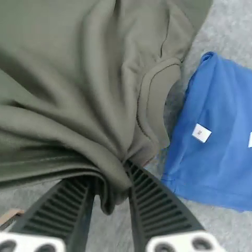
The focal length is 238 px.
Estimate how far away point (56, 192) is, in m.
0.100
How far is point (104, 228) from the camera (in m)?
0.269
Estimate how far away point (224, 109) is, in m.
0.257
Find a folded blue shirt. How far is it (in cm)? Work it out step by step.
Location: (230, 142)
Edges: (214, 204), (247, 68)
Size in pixels = √((247 - 214)² + (204 - 68)²) = 140 px
Physical size ≈ 15.9 cm
Depth = focal length × physical size / size in pixels = 238 × 15.9 / 140 = 27.0 cm
